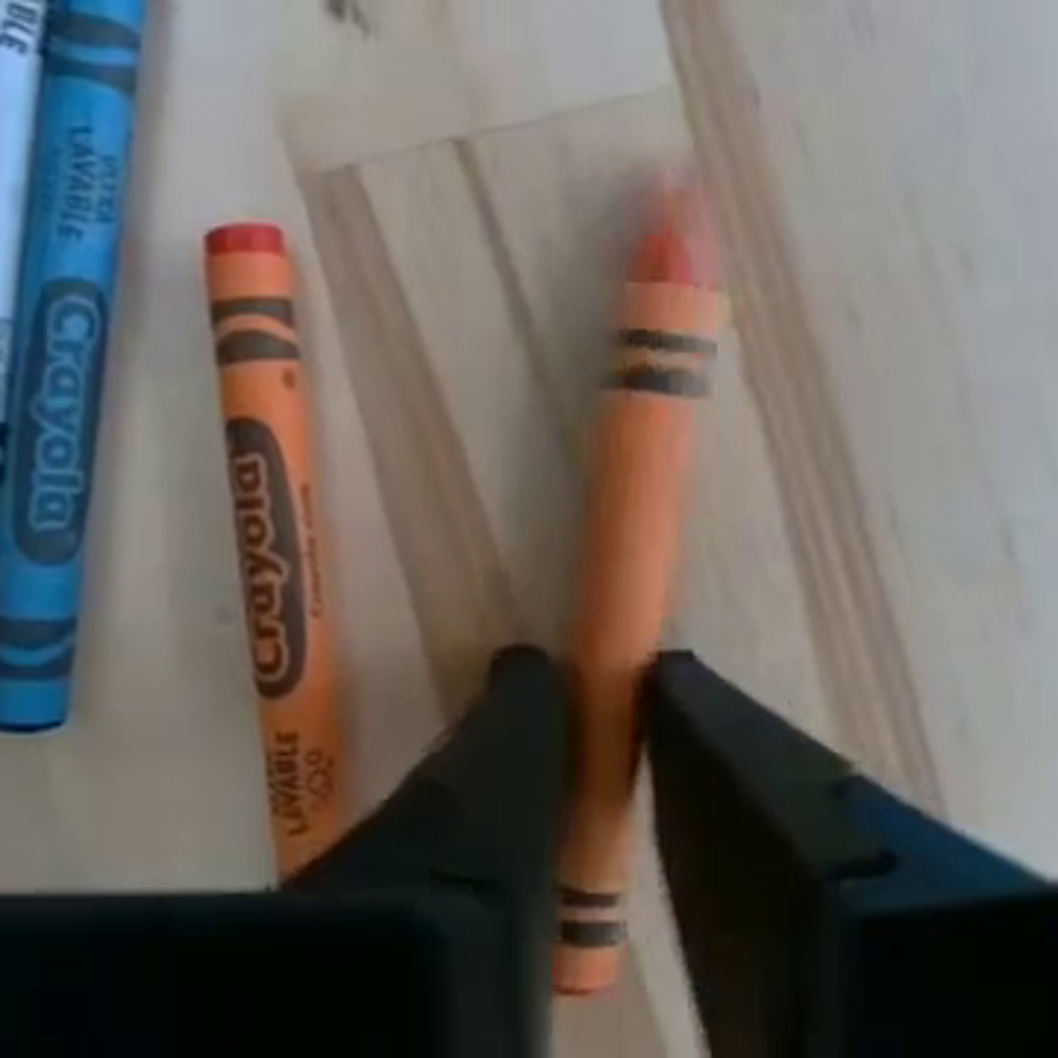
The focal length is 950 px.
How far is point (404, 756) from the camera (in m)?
0.106
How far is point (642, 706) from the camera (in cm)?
10.0
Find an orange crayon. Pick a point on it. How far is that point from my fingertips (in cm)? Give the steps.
Where the fingertips would meet: at (616, 690), depth ≈ 10.9 cm
Orange crayon: at (630, 442), depth ≈ 9.7 cm
Ahead = object depth - fingertip depth = 9.7 - 10.9 = -1.2 cm
Right of the fingertips ≈ 0.0 cm
Down from the fingertips ≈ -2.7 cm
Total distance = sqrt(ahead^2 + right^2 + down^2) = sqrt((-1.2)^2 + 0.0^2 + (-2.7)^2) = 3.0 cm
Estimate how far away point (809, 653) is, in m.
0.110
